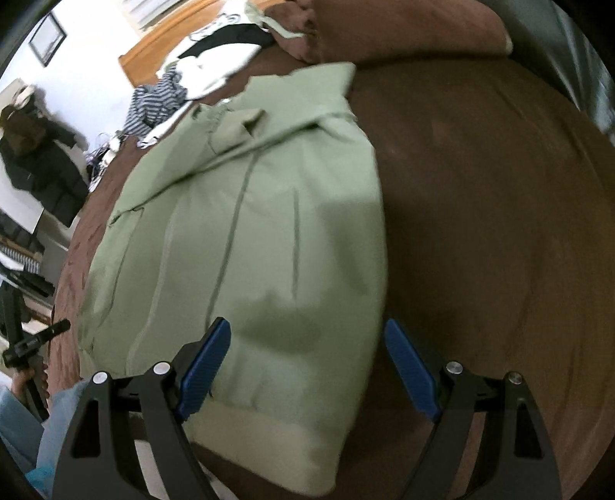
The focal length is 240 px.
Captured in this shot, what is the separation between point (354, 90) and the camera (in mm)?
312

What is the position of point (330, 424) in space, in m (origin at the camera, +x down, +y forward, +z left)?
(0.104, 0.114, -0.014)

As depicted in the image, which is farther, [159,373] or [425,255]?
[425,255]

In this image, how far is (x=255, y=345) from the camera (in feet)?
0.528

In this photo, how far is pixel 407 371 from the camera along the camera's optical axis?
0.272 ft

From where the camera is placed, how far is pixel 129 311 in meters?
0.248

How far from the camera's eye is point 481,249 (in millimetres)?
149

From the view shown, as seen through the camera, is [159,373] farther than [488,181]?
No

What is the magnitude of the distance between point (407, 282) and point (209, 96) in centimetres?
78.8

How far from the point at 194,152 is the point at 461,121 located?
14.79 inches

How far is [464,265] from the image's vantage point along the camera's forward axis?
5.90 inches

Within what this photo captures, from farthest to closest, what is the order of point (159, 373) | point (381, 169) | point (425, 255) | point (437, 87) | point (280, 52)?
point (280, 52) → point (437, 87) → point (381, 169) → point (425, 255) → point (159, 373)

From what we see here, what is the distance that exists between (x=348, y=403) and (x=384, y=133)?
0.262 m

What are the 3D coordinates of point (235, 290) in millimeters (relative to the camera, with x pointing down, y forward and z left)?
(34, 194, 61)

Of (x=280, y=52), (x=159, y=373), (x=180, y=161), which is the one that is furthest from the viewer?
(x=280, y=52)

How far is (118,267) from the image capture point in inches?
12.05

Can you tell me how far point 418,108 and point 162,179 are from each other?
1.385 ft

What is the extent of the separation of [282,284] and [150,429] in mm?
143

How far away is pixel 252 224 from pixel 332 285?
0.109 metres

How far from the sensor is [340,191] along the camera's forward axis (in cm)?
19.6

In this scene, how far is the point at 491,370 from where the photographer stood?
109 millimetres

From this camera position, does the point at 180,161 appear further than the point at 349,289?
Yes

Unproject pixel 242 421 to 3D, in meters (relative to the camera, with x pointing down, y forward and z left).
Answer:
(0.123, 0.134, 0.047)
